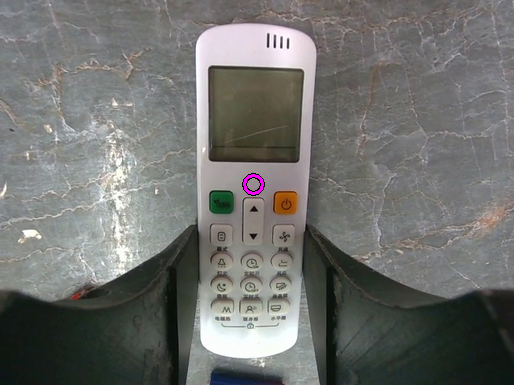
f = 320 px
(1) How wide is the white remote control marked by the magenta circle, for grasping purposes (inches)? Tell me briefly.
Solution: Somewhere near 1.8 in.
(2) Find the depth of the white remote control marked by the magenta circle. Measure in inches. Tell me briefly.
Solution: Roughly 5.1 in from the viewpoint.
